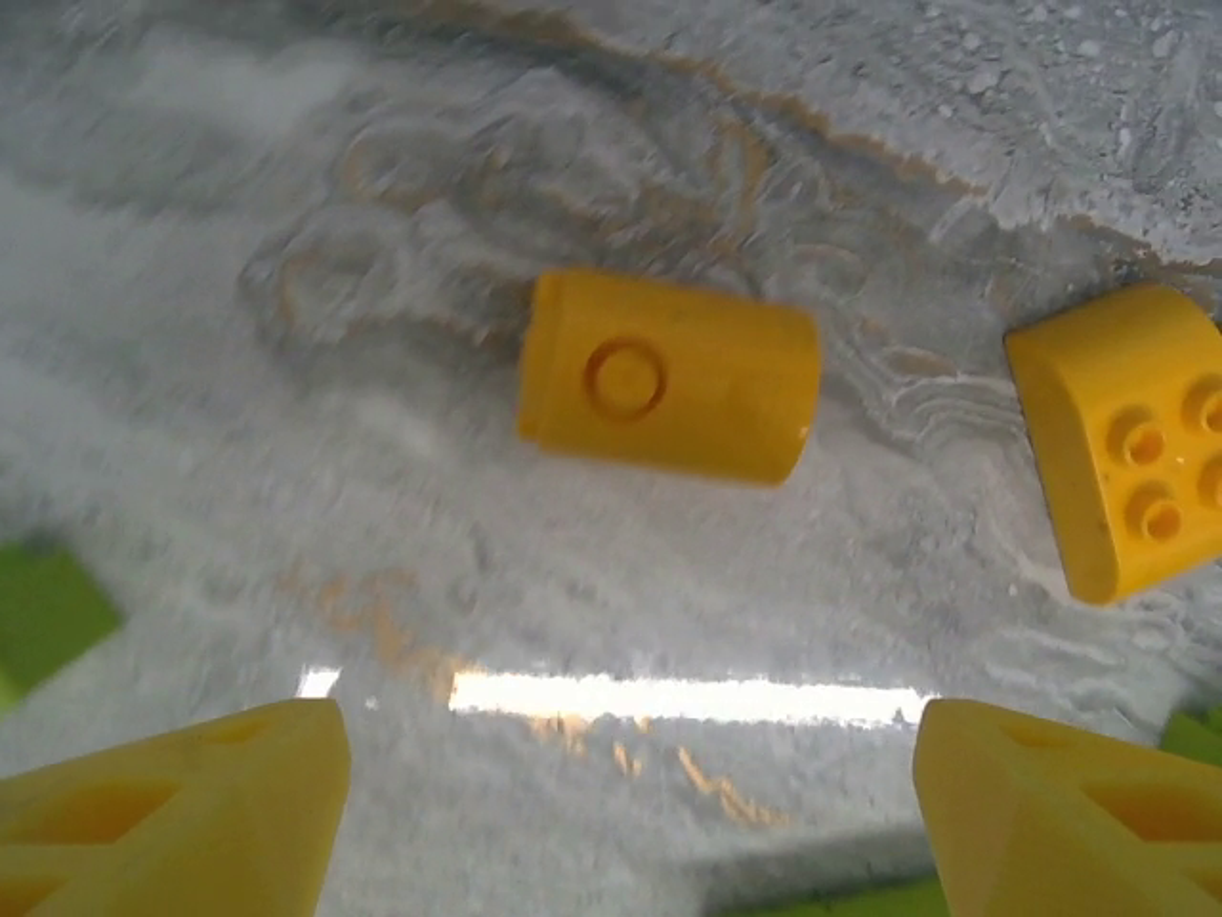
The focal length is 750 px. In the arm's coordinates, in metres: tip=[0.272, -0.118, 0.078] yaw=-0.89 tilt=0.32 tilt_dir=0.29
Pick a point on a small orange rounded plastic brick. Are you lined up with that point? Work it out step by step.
Small orange rounded plastic brick: at (671, 375)
Where the gripper would land: (592, 582)
Offset right in the image ≈ 0.011 m
Offset up in the image ≈ 0.044 m
Image right, in the arm's axes = (cos(yaw), sin(yaw)) = (cos(-0.89), sin(-0.89)) = (0.629, -0.777)
Image up, in the arm's axes = (-sin(yaw), cos(yaw)) = (0.777, 0.629)
Move = offset right · image right + offset up · image up = 0.011 · (0.629, -0.777) + 0.044 · (0.777, 0.629) = (0.041, 0.019) m
Target = tip + move = (0.272, -0.118) + (0.041, 0.019) = (0.313, -0.099) m
Distance to move = √(0.041² + 0.019²) = 0.045 m
Lined up (within 0.02 m)? 0.045 ≥ 0.02, so no
